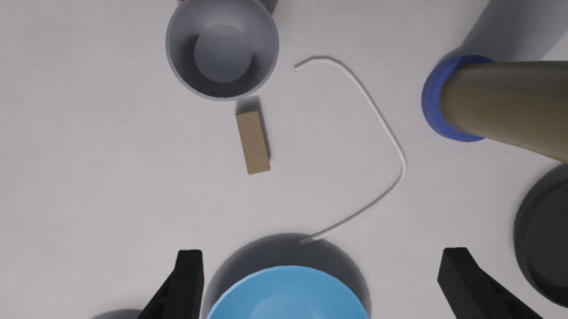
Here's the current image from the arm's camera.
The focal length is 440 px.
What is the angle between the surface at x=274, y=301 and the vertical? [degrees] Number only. 90
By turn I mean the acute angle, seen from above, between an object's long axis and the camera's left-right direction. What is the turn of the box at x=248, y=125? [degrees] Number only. 78
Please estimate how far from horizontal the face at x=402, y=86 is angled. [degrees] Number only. 0
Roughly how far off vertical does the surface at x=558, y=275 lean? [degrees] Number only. 90
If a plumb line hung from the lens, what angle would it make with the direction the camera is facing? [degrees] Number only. 12
